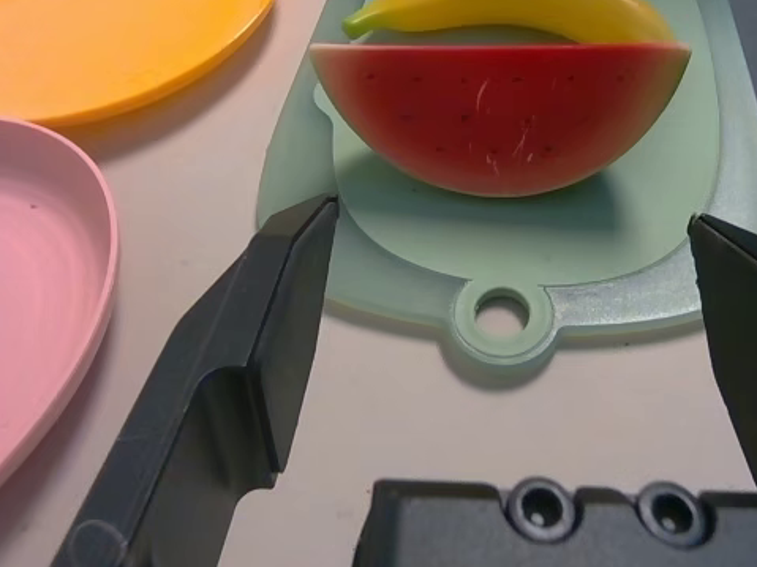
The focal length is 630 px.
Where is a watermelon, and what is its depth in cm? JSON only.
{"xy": [484, 120], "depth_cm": 22.0}
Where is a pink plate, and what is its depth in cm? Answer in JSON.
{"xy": [35, 206], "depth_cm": 25.6}
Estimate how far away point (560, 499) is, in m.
0.060
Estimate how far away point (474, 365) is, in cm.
20.8
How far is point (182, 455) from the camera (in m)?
0.071
